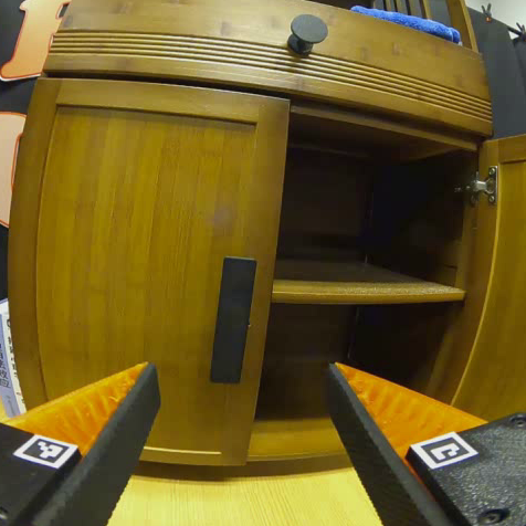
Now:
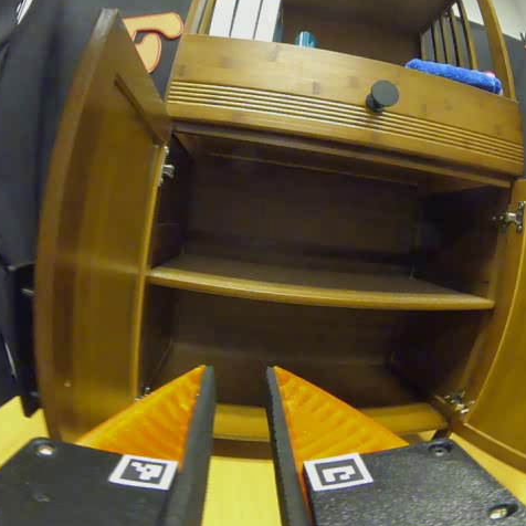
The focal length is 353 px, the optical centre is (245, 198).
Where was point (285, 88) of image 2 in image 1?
[190, 31]
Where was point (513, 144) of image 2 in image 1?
[478, 99]
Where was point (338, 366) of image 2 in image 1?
[287, 366]
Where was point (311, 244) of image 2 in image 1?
hidden
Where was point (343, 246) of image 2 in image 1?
[282, 230]
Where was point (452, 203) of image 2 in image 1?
[408, 177]
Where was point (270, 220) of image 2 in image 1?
hidden
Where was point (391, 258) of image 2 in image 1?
[340, 242]
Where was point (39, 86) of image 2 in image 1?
out of view
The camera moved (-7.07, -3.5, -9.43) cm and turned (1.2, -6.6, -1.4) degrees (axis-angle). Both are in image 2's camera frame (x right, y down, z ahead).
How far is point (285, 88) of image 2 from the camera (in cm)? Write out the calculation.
Same point in image 1: (190, 31)
Lens distortion: too large to triangulate
Estimated depth ~ 44.7 cm
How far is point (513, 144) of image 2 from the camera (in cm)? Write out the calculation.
Same point in image 1: (478, 99)
Lens distortion: too large to triangulate
Estimated depth ~ 44.5 cm
